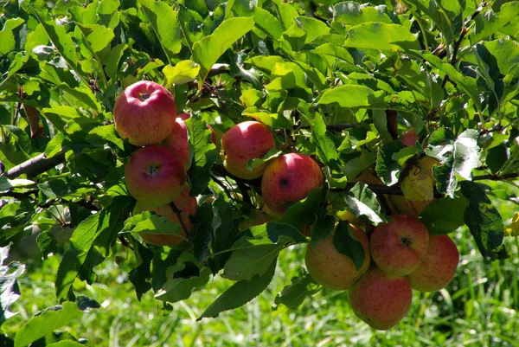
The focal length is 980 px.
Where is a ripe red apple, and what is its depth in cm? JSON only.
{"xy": [381, 298], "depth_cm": 115.1}
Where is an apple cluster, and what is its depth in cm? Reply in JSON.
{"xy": [156, 157], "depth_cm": 106.6}
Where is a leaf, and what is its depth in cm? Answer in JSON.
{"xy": [86, 243], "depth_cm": 110.1}
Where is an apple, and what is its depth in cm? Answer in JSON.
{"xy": [144, 113], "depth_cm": 104.1}
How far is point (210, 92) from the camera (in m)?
1.227
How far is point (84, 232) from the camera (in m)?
1.102
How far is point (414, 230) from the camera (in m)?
1.112
